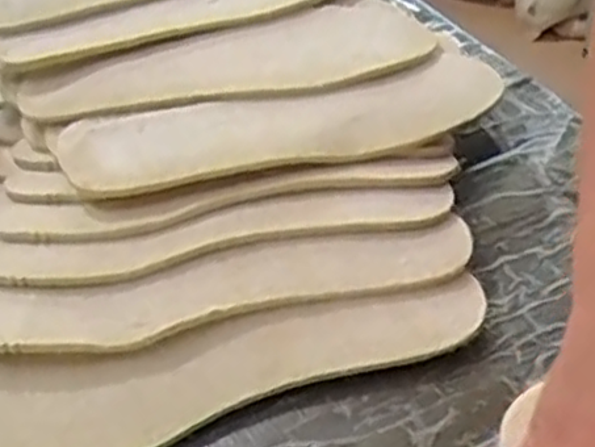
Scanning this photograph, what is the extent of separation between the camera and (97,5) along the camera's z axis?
610 millimetres

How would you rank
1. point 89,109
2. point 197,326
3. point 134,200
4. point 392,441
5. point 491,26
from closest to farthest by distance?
point 392,441, point 197,326, point 134,200, point 89,109, point 491,26

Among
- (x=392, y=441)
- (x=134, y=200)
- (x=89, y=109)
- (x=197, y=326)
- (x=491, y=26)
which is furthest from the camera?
(x=491, y=26)

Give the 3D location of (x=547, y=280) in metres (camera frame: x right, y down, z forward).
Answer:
(0.134, 0.031, 0.459)

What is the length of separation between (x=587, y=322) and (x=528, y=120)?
0.830ft

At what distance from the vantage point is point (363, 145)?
50.3cm

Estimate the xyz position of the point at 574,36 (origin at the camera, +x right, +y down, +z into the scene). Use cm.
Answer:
(66.6, -45.0, 205.2)

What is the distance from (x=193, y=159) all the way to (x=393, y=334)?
0.529 ft

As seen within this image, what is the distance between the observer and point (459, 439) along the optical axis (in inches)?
15.45

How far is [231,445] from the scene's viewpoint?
408 mm

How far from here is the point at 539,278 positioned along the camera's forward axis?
1.512ft

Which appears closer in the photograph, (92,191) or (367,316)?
(367,316)

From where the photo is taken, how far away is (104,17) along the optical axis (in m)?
0.600

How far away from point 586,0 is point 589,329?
1.863 metres

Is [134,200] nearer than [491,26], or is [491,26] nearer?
[134,200]

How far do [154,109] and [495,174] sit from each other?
215mm

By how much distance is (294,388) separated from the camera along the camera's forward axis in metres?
0.427

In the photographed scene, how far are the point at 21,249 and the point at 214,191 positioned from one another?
0.362ft

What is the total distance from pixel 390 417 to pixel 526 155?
8.31 inches

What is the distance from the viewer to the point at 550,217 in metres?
0.495

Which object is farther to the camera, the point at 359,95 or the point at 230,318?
the point at 359,95

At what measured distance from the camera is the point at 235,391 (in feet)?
1.373

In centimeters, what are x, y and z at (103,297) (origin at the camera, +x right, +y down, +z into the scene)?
(-10.1, 3.9, 45.3)
